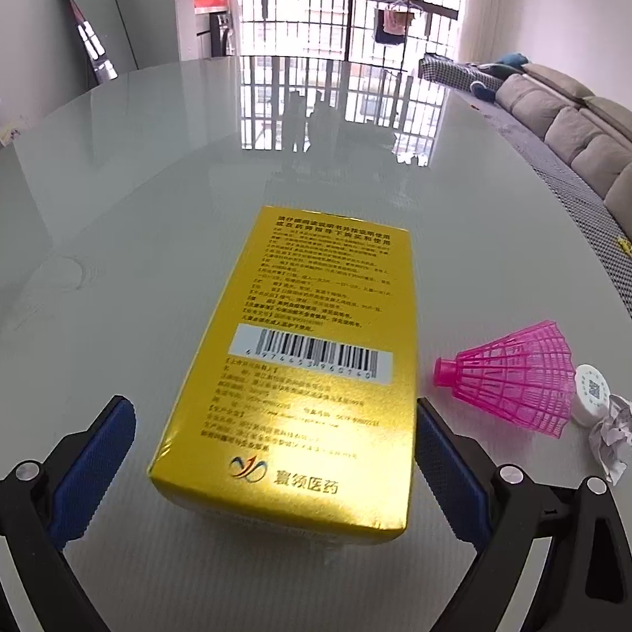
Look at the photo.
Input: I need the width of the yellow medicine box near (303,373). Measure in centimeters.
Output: Just about 6.9 centimeters.
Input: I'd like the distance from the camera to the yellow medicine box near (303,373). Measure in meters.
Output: Maybe 0.101 meters.
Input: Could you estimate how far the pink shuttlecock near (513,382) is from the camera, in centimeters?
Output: Around 13.6 centimeters.
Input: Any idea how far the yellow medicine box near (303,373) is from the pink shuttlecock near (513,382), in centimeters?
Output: Looks like 11.6 centimeters.
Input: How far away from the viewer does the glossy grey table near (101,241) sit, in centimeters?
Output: 24.2 centimeters or so.
